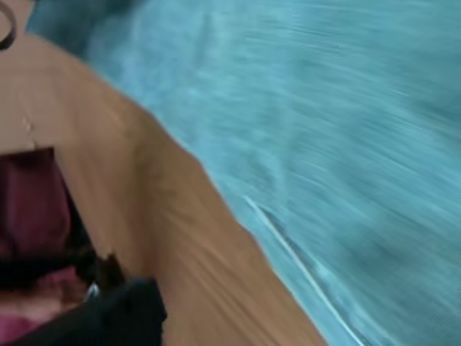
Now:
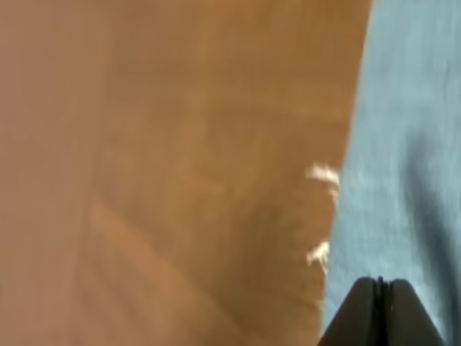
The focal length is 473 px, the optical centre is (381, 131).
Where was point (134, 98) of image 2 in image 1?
out of view
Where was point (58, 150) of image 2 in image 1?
out of view
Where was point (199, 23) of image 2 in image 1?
out of view
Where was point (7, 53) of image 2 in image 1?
out of view
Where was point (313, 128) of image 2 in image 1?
out of view
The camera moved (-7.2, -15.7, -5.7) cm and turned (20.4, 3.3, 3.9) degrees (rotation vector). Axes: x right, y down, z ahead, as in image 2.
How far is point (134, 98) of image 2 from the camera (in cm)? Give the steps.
In image 1: out of view, so can't triangulate
Depth ≈ 72.7 cm
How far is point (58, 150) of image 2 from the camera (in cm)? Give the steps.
In image 1: out of view, so can't triangulate
Depth ≈ 78.4 cm
